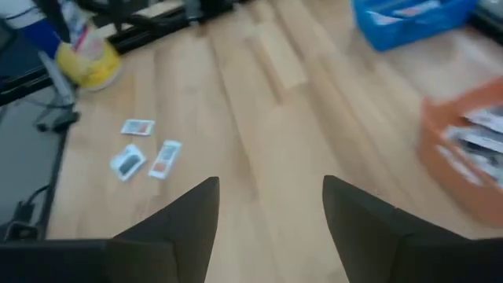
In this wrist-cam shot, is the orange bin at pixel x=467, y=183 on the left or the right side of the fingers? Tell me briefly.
Horizontally, the orange bin at pixel x=467, y=183 is offset from the gripper to the right.
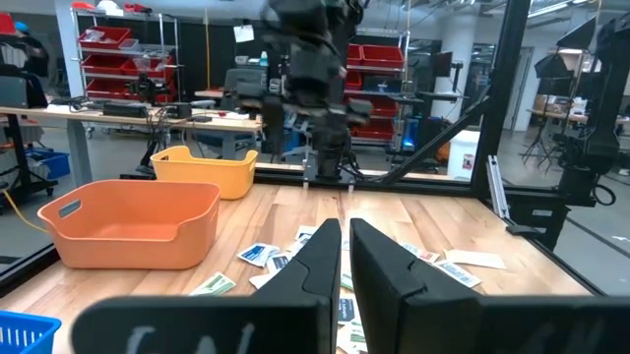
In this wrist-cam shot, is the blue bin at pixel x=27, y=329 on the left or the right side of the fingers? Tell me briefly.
Horizontally, the blue bin at pixel x=27, y=329 is offset from the gripper to the left.
